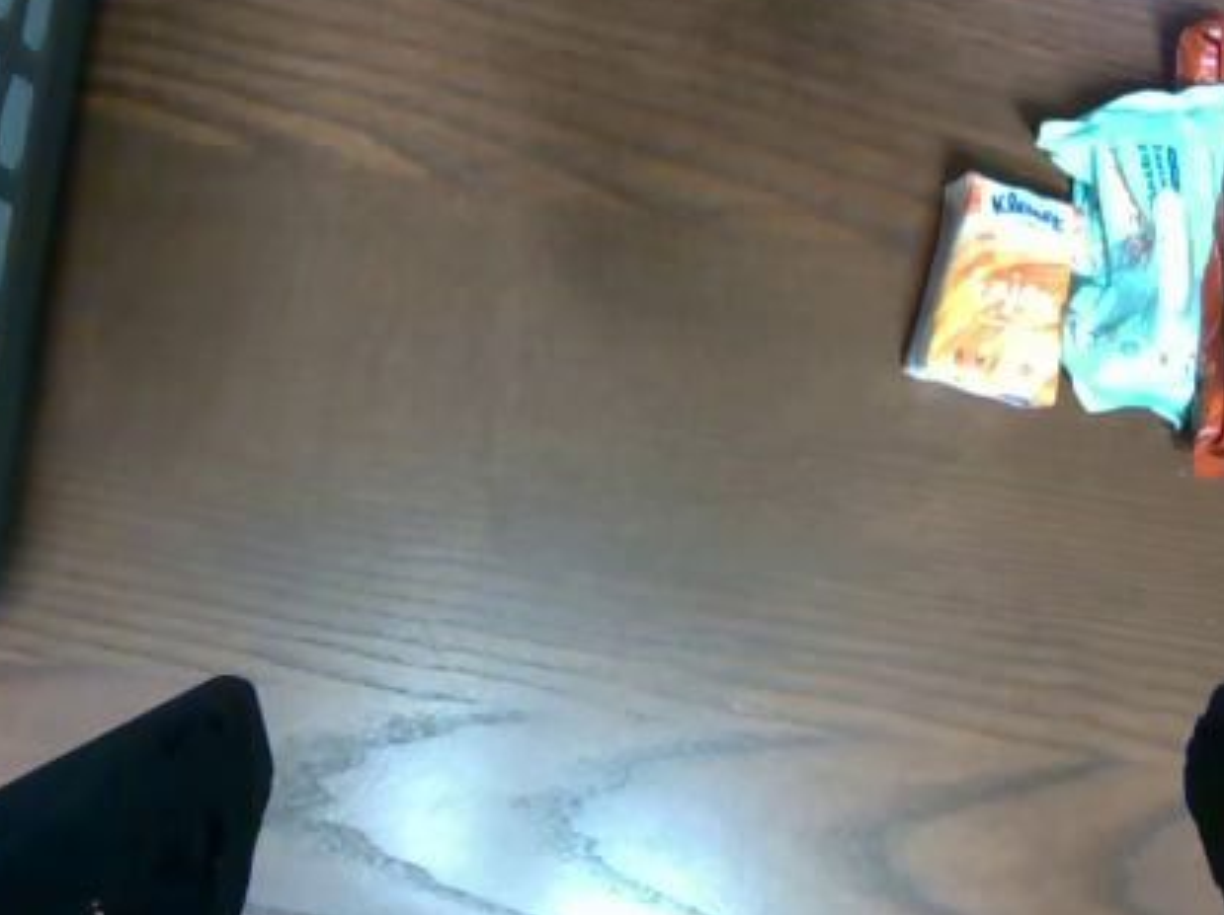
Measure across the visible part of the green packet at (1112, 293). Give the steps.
True size: about 11.4 cm
Edge pixels: (1095, 409), (1142, 93)
Size in the image = sqrt((1142 - 1095)^2 + (409 - 93)^2) = 319 px
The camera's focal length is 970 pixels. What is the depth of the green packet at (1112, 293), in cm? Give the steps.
Depth = focal length * true size / size in the image = 970 * 11.4 / 319 = 34.7 cm
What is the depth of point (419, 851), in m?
0.33
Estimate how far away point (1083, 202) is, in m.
0.35
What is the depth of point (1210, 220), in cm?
34.2
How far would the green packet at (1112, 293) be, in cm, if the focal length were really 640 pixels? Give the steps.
Depth = focal length * true size / size in the image = 640 * 11.4 / 319 = 22.9 cm
